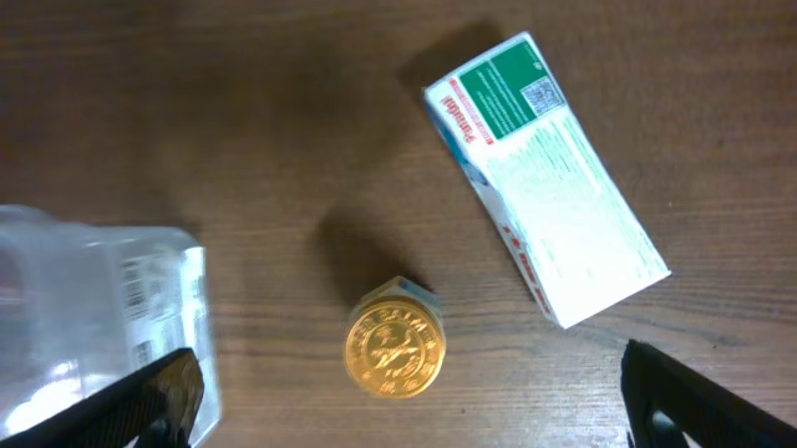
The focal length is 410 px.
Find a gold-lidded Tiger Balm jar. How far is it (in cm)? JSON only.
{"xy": [396, 337], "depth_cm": 15.7}
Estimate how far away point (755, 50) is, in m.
0.194
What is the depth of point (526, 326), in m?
0.205
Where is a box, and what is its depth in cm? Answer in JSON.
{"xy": [588, 259], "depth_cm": 16.9}
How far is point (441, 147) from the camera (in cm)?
20.6
